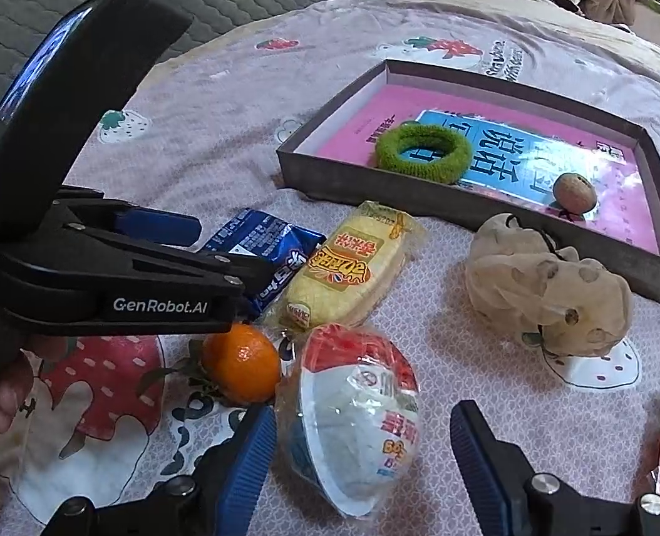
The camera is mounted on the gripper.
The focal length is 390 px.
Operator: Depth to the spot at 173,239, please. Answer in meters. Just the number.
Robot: 0.218
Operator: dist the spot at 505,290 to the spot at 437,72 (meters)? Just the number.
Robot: 0.333
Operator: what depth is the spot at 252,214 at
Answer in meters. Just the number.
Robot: 0.237
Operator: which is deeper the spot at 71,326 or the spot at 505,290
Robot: spot at 505,290
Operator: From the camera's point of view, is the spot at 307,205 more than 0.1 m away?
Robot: yes
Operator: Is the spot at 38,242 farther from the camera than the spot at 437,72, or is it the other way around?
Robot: spot at 437,72
